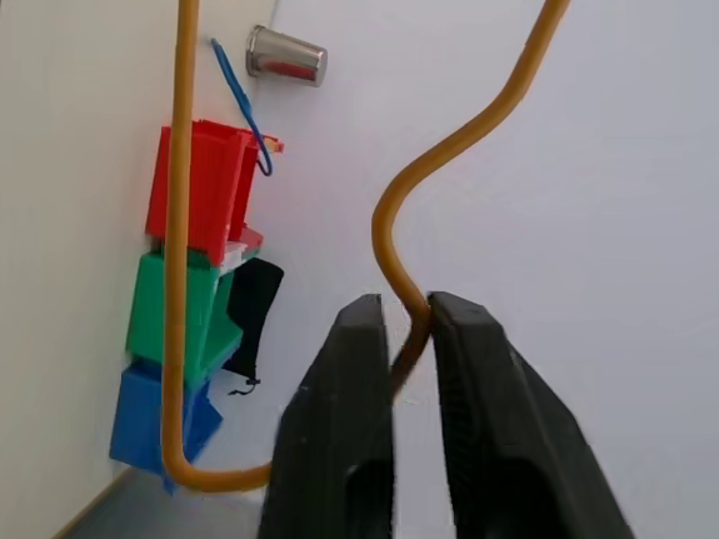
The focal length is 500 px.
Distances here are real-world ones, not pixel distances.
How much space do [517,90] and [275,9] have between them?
2.095 feet

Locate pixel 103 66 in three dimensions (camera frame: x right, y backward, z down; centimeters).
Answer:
(-17.8, -33.6, -14.1)

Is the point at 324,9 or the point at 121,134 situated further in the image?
the point at 324,9

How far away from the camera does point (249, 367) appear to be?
2.219ft

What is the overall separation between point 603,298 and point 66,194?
622mm

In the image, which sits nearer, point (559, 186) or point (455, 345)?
point (455, 345)

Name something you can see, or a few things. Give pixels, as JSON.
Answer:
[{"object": "wire", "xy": [384, 230]}]

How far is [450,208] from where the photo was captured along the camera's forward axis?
65.5 cm

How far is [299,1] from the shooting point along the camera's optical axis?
63.4 cm

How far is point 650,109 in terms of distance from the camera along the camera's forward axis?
0.622 meters

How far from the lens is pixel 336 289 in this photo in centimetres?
67.4

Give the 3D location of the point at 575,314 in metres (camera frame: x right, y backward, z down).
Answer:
(0.289, -0.661, 0.060)

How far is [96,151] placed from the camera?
14.07 inches

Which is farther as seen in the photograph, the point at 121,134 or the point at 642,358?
the point at 642,358

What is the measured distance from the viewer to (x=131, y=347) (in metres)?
0.493

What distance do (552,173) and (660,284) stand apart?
206 mm

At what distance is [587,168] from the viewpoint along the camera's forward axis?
2.091 ft

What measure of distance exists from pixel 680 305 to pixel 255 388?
584 mm
